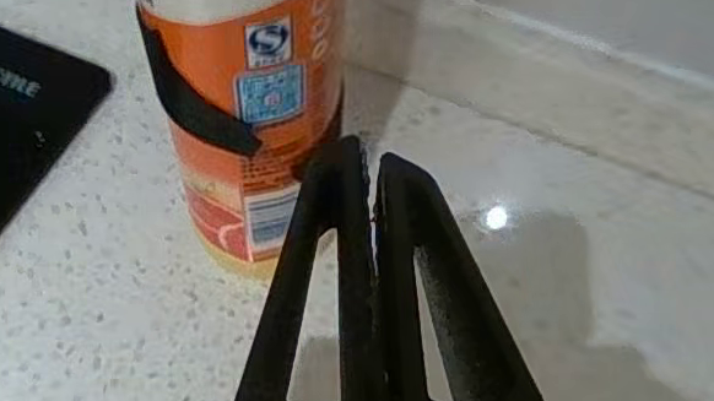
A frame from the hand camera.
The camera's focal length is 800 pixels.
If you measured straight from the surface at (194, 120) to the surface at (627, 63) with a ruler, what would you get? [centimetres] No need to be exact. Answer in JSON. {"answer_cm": 20}
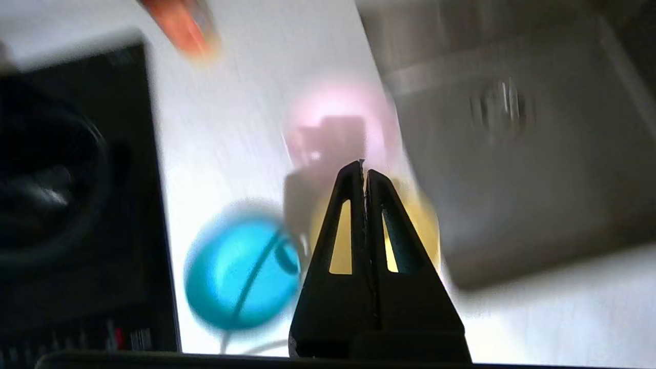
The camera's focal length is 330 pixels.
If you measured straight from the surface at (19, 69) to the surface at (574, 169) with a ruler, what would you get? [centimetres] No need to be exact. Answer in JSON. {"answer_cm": 72}
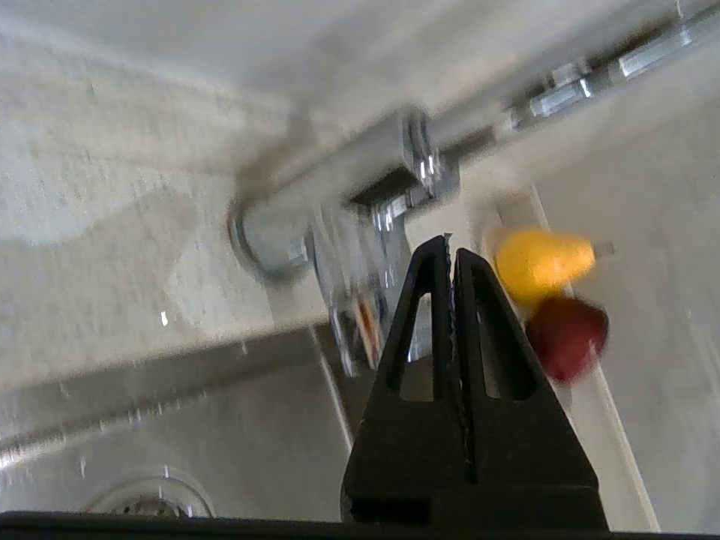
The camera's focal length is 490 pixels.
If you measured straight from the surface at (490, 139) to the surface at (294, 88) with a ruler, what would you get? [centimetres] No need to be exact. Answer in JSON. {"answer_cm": 10}
